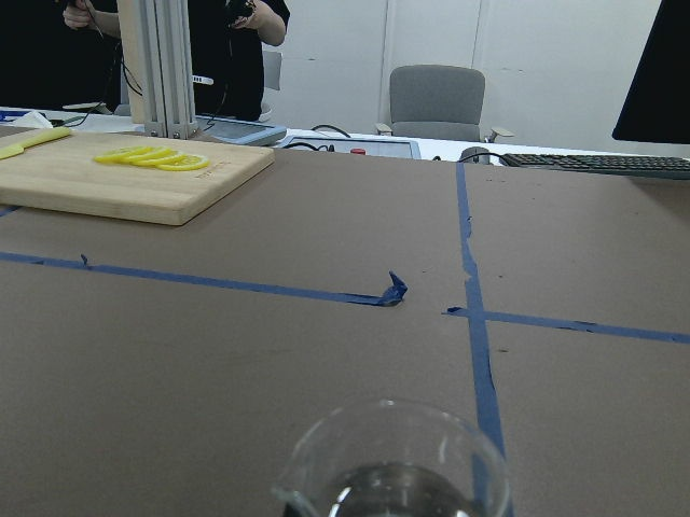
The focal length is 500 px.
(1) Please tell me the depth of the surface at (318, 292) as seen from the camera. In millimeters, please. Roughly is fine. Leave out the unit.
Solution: 330
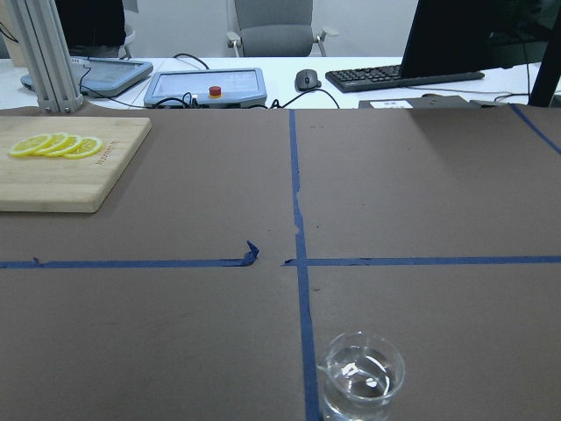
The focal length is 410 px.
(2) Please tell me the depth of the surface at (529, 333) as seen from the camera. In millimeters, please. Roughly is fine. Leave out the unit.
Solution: 343
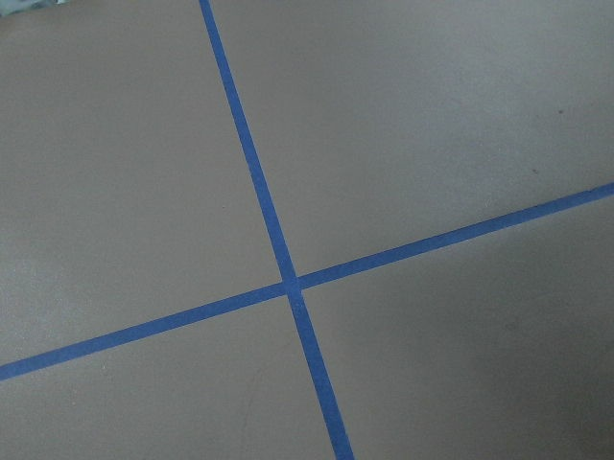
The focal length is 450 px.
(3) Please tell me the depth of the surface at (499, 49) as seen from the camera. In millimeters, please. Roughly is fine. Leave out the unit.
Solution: 417
